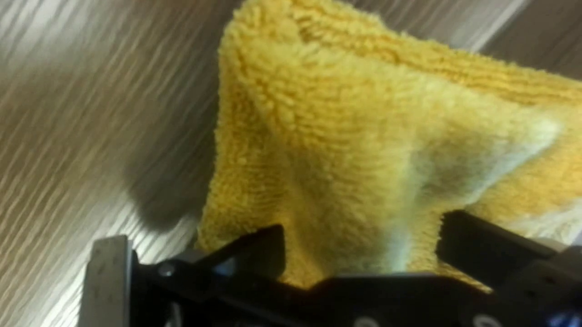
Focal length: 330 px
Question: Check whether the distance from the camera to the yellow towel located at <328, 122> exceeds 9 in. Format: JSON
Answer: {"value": false}

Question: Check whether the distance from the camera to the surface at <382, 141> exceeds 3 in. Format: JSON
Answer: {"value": true}

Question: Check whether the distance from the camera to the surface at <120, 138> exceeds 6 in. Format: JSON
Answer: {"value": false}

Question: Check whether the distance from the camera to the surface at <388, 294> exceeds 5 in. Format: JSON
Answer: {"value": false}

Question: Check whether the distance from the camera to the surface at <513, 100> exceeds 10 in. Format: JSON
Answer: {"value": false}

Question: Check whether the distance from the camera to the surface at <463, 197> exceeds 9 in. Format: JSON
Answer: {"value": false}

